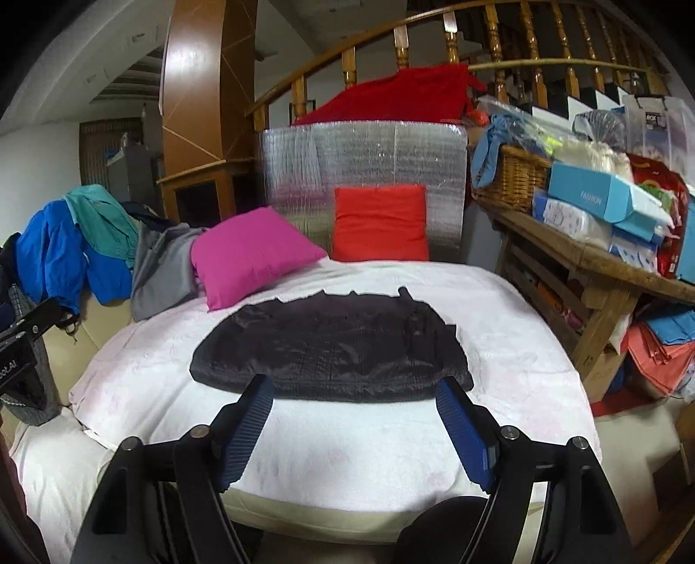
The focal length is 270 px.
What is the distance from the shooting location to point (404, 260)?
1.01 meters

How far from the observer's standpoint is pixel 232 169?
0.99 metres

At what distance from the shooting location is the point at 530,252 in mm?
967

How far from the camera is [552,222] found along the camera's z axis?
1.769ft

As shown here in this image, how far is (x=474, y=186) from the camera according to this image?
2.390 ft

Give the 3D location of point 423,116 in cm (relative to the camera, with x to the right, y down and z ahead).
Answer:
(31.4, -82.2, 91.8)

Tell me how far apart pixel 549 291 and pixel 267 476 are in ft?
3.96

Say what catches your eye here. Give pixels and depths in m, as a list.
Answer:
- pink cushion [252, 252]: 0.741 m
- folded black garment [330, 347]: 0.448 m

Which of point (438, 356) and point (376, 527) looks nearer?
point (376, 527)

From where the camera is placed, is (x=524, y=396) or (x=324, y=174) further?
(x=324, y=174)

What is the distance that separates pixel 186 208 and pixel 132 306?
2.042 ft

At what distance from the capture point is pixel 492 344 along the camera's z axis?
1.782 feet

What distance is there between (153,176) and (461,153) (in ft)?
15.07

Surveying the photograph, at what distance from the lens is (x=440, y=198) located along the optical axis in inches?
42.67

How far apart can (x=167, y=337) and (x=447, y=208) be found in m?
1.18

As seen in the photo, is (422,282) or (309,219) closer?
(422,282)

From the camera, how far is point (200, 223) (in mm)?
1081

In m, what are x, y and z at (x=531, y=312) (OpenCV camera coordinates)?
(0.519, 0.021, 0.647)
